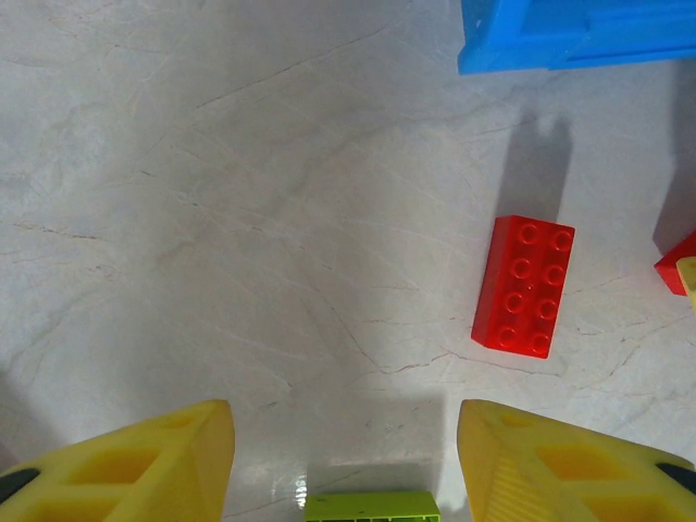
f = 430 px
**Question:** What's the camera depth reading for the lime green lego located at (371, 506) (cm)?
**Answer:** 20.3 centimeters

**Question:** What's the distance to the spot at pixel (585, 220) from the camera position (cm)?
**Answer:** 21.7 centimeters

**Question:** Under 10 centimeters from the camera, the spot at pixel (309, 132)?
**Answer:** nope

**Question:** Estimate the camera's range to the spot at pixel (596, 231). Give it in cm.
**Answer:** 21.8 centimeters

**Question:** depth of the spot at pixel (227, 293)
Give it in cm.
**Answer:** 21.0 centimeters

